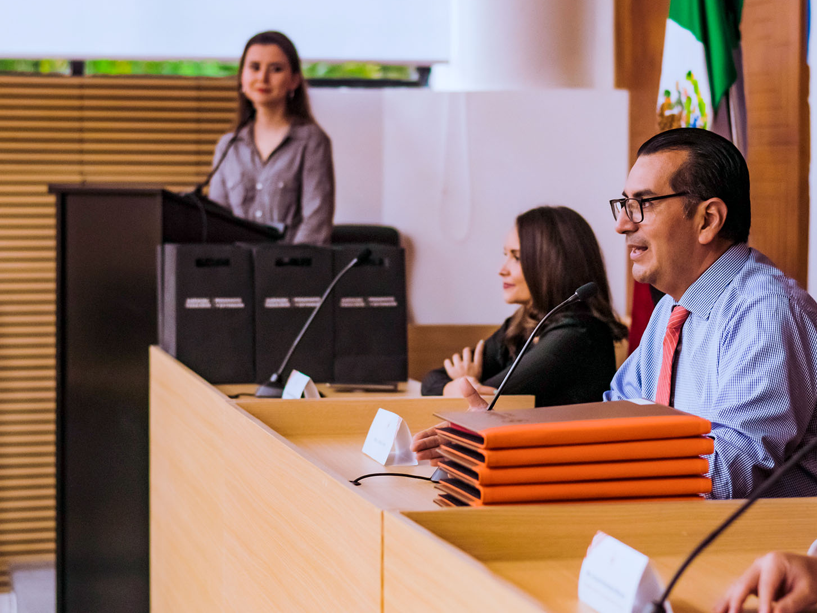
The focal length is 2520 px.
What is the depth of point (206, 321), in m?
6.388
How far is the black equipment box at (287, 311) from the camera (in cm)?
642.6
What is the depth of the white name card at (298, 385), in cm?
598.8
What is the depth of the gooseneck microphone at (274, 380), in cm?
615.4
